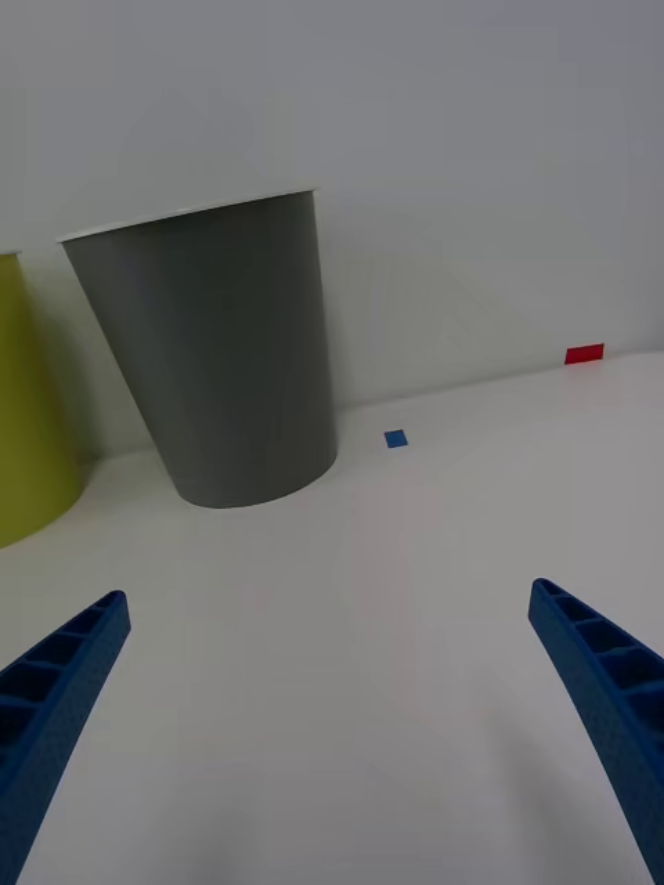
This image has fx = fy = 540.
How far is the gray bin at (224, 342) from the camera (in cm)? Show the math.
Actual size ≈ 22.7 cm
Opposite edges: (186, 213), (245, 505)
Apparent size = √((245 − 186)² + (505 − 213)²) = 298 px
Depth = focal length × actual size / apparent size = 540 × 22.7 / 298 = 41.1 cm
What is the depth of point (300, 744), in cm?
24.2
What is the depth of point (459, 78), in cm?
48.8
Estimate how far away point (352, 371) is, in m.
0.606
